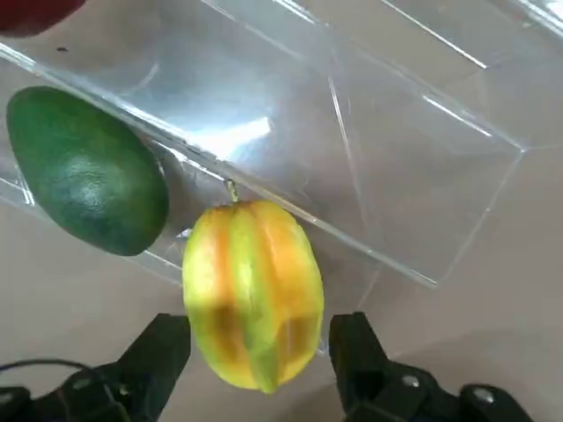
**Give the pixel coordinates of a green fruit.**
(86,172)

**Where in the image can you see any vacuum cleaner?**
The camera can't see the vacuum cleaner from here.

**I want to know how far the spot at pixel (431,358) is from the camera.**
10.7 inches.

